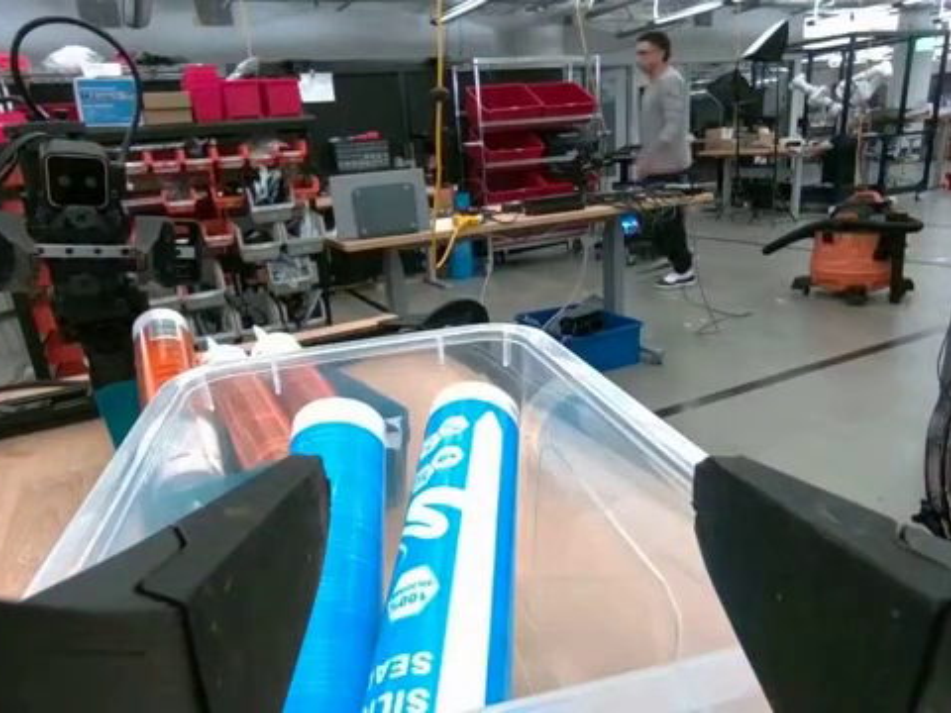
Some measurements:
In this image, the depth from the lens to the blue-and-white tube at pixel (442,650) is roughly 19.9 cm.
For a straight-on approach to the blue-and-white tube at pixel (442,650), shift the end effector 1.2 cm left and 9.9 cm down.
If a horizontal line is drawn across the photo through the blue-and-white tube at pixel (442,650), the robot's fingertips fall above it.
